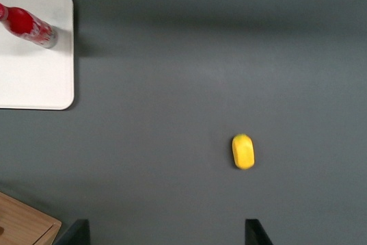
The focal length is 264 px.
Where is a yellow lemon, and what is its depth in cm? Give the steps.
Pixel: (243, 150)
Opposite edges: (240, 134), (246, 169)
Size in pixels = sqrt((246 - 240)**2 + (169 - 134)**2) = 36 px
Real size ~ 8.1 cm
Depth = focal length * real size / size in pixels = 264 * 8.1 / 36 = 59.4 cm
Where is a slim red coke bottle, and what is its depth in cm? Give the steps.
Pixel: (20, 21)
Opposite edges: (12, 34), (26, 10)
Size in pixels = sqrt((26 - 12)**2 + (34 - 10)**2) = 28 px
Real size ~ 4.9 cm
Depth = focal length * real size / size in pixels = 264 * 4.9 / 28 = 46.2 cm
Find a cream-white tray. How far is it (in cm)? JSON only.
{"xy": [7, 72], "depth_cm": 59.7}
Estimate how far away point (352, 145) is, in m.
0.659
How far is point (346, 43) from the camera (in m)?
0.627
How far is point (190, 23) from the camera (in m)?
0.604
